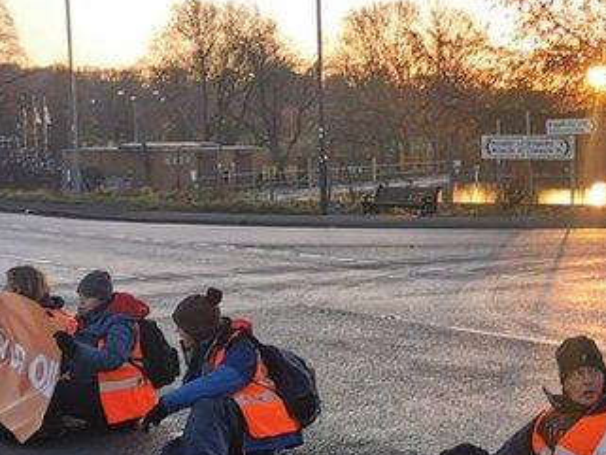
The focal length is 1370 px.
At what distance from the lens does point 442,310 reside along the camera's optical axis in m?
14.5

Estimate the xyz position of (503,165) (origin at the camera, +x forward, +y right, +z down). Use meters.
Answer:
(43.68, 6.38, -2.01)

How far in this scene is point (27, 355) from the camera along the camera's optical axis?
27.8ft

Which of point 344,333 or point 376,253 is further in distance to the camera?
point 376,253

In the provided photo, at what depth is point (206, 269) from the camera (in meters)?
20.5

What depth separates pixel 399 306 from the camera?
49.3 feet

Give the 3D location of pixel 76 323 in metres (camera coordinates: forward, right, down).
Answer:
(8.62, -1.35, 0.59)

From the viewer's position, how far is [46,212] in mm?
41850

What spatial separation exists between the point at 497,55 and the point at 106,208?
13.7 m

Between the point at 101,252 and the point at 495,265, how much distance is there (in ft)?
24.8

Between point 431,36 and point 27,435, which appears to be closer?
point 27,435

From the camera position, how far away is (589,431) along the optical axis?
17.0 ft

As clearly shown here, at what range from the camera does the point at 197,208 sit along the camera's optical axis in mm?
40638

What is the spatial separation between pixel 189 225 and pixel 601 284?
1836 cm

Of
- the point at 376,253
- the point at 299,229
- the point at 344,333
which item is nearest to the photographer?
the point at 344,333

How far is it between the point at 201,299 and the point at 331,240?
2023 centimetres

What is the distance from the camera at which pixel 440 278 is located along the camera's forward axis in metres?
18.3

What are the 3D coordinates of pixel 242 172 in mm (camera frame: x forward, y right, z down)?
(78880, -3281, -3047)

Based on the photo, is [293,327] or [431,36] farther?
[431,36]

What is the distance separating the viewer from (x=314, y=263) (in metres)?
21.3

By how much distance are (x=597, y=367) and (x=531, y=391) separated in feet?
14.5

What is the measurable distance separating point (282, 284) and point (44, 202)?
29538mm

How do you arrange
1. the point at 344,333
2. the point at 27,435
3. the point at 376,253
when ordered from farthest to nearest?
the point at 376,253
the point at 344,333
the point at 27,435
